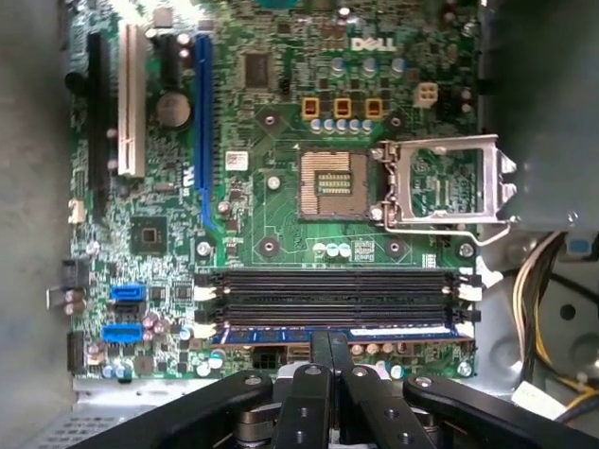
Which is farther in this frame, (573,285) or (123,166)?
(573,285)

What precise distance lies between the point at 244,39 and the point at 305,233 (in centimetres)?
12.1

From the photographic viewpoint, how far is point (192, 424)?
87 mm

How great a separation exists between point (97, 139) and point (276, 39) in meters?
0.120

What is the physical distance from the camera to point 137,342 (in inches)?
8.83

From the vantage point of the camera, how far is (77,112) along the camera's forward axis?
22.4 cm

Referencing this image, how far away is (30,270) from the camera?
196 millimetres

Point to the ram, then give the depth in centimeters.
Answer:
(301, 335), 20.7 centimeters

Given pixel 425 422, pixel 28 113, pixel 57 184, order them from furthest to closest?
pixel 57 184
pixel 28 113
pixel 425 422

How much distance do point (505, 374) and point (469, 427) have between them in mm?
176

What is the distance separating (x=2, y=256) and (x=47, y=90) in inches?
3.80

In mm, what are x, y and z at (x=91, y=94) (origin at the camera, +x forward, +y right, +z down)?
(218, -121, -76)

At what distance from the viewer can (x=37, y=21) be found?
20.3 cm

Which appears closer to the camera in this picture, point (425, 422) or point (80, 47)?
point (425, 422)

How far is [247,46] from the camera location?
0.224 m

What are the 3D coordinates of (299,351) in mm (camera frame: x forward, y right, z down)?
(209, 0, 71)

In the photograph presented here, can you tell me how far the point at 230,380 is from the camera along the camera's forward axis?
10.8 centimetres

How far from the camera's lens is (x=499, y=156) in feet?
0.652
